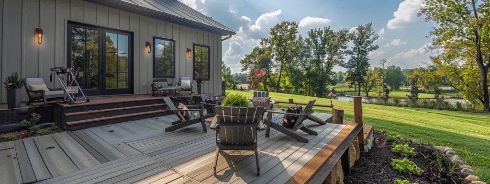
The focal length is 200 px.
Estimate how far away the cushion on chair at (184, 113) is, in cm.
417.2
